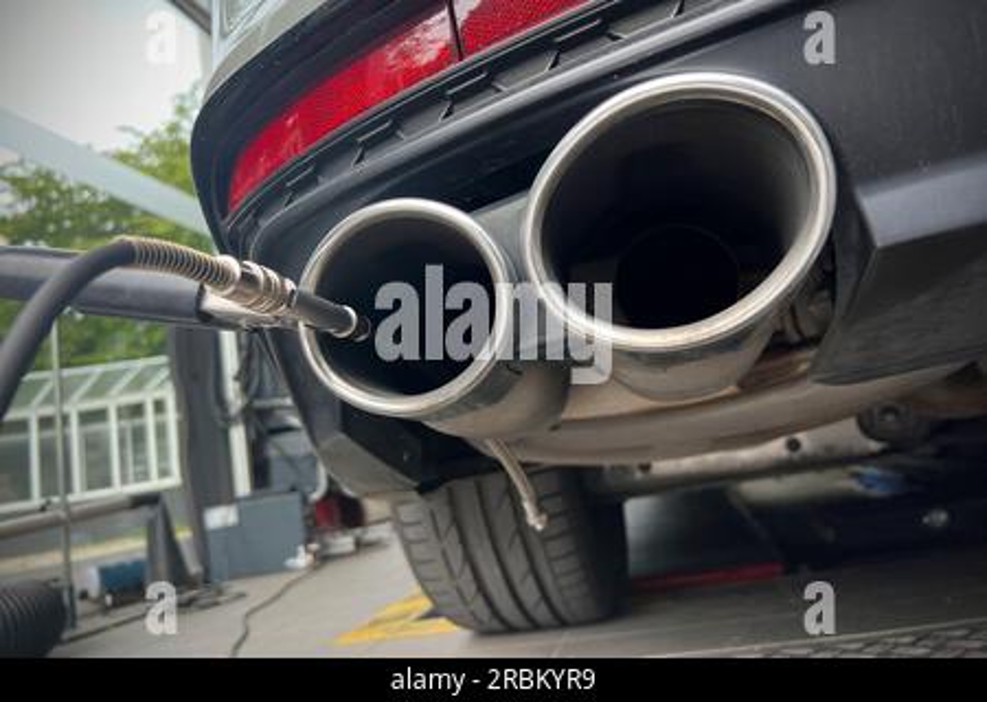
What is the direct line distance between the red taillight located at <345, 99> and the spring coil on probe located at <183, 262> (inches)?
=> around 9.5 inches
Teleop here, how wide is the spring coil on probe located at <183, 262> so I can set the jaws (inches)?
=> around 0.6 inches
